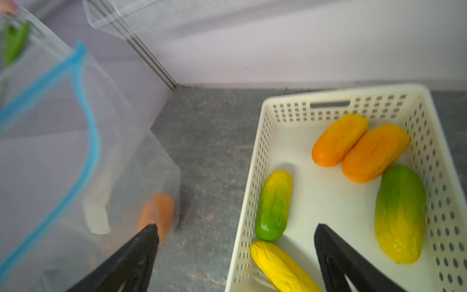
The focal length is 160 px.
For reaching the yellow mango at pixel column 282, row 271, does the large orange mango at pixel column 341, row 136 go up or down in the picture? Down.
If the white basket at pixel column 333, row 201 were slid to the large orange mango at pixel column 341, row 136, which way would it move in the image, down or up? Up.
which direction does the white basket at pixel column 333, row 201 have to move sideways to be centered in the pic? Left.
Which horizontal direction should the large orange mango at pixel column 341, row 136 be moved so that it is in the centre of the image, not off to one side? Left.
